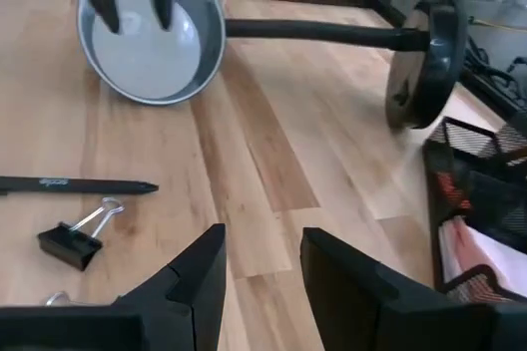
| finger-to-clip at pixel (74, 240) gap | 0.15 m |
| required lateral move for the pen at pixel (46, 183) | left |
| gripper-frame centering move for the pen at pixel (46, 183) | 0.14 m to the left, then 0.03 m down |
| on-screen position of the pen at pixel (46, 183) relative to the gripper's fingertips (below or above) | above |
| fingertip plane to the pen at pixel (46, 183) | 0.11 m |
